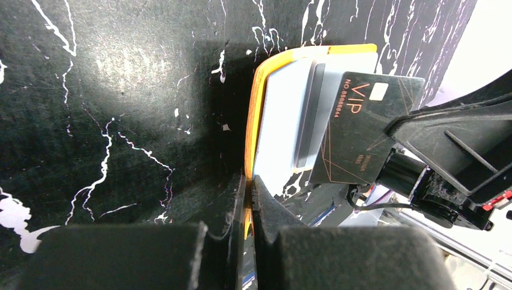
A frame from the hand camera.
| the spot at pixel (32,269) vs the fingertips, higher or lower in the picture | lower |
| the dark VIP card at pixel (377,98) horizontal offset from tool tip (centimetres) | 8.0 to the right |
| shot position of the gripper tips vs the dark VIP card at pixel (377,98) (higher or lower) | lower |
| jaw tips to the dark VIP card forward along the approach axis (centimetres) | 4.4 |
